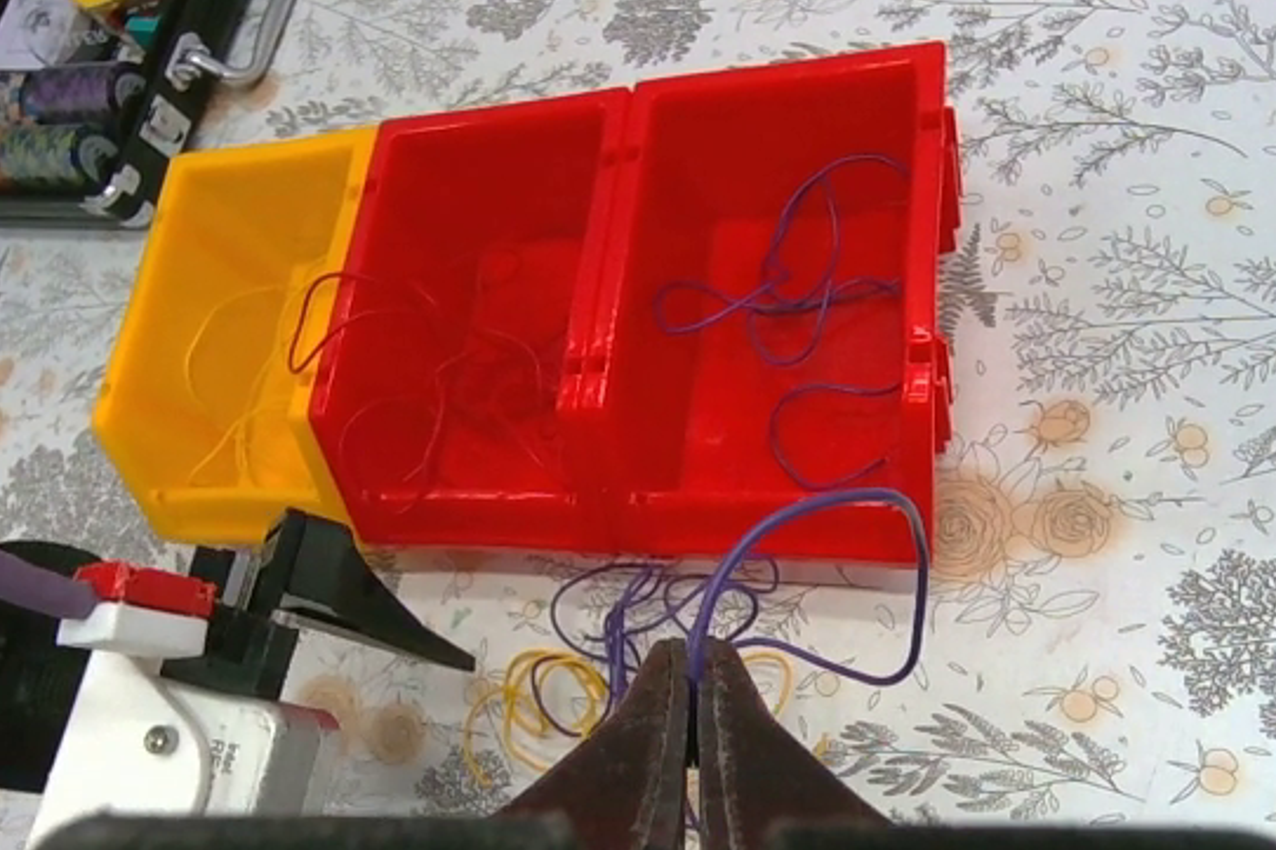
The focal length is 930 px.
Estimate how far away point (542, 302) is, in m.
0.439
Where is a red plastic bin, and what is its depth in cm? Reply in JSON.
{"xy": [464, 297], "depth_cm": 44.3}
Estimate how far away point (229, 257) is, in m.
0.459
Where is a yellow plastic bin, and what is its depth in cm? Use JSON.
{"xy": [198, 417], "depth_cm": 44.4}
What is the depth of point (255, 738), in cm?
17.5
